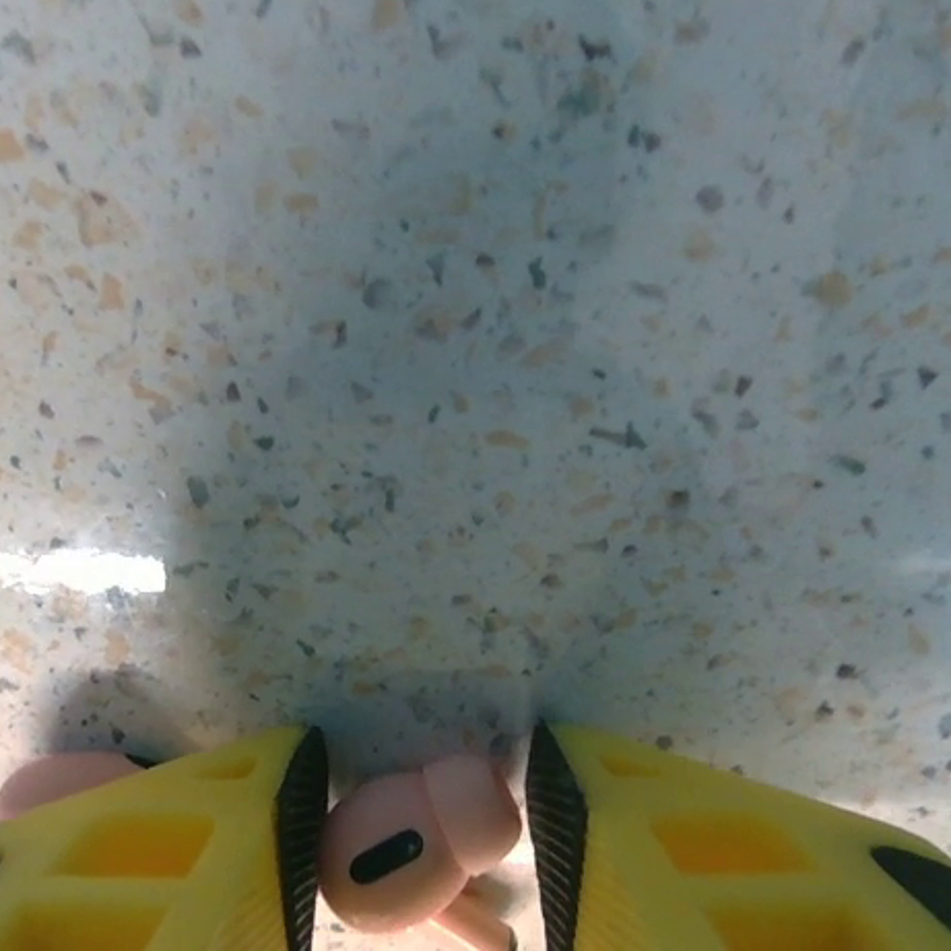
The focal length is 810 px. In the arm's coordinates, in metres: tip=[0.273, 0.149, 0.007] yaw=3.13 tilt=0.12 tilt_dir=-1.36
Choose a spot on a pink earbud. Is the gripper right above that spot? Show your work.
Pink earbud: pixel (407, 842)
Going straight down, the gripper lands at: (427, 764)
Error right in the picture ≈ -0.001 m
Error up in the picture ≈ -0.001 m
Picture right, in the arm's axes = (cos(yaw), sin(yaw)) = (cos(3.13), sin(3.13)) = (-1.000, 0.012)
Picture up, in the arm's axes = (-sin(yaw), cos(yaw)) = (-0.012, -1.000)
Move = error right · picture right + error up · picture up = -0.001 · (-1.000, 0.012) + (-0.001) · (-0.012, -1.000) = (0.001, 0.001) m
Goal = tip + move = (0.273, 0.149) + (0.001, 0.001) = (0.274, 0.150) m
Distance to move = √(0.001² + 0.001²) = 0.001 m
Lined up (within 0.02 m)? 0.001 < 0.02, so yes
